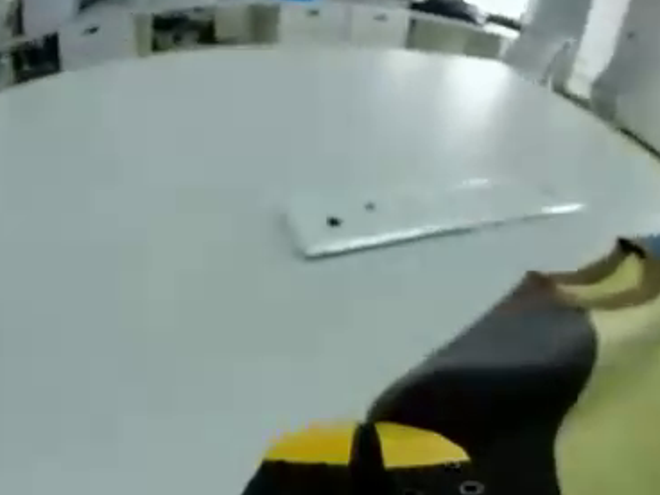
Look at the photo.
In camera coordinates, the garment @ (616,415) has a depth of 133 millimeters.
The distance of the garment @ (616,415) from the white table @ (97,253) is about 302 millimeters.
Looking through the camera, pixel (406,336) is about 185 millimeters away.
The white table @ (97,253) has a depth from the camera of 207 millimeters.
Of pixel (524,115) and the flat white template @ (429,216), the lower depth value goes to the flat white template @ (429,216).
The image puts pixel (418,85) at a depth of 541 millimeters.
